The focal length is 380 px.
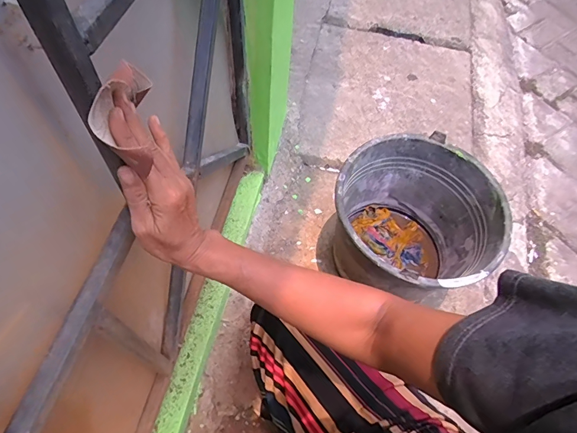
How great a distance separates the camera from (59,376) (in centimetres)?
30.6

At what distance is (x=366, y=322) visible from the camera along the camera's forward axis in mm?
376

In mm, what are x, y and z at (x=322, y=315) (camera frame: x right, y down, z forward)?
(34, 99, 385)

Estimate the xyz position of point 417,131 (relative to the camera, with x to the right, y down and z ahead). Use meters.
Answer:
(0.376, -0.249, 1.118)

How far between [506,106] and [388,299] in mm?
1162

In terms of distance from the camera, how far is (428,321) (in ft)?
1.07

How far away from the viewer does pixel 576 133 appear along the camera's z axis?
4.321ft

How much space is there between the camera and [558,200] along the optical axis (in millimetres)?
1163

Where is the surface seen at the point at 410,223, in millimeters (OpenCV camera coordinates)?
(290, 18, 911)

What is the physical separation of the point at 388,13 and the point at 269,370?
1309mm

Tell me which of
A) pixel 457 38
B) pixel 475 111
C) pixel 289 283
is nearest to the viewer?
pixel 289 283

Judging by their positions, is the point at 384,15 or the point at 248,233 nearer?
the point at 248,233

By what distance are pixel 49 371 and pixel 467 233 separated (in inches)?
28.99

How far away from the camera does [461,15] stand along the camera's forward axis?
141.4 centimetres

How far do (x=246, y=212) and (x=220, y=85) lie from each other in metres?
0.29

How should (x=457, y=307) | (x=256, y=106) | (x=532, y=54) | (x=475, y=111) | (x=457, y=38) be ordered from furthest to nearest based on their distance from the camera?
1. (x=532, y=54)
2. (x=457, y=38)
3. (x=475, y=111)
4. (x=457, y=307)
5. (x=256, y=106)

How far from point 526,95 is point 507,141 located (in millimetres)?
352

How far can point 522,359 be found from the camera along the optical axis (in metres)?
0.23

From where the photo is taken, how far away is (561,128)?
1.35 metres

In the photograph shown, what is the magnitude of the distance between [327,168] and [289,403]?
2.040 feet

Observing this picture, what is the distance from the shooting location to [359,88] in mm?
1174

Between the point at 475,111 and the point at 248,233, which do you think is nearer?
the point at 248,233

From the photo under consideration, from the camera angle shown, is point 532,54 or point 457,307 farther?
point 532,54
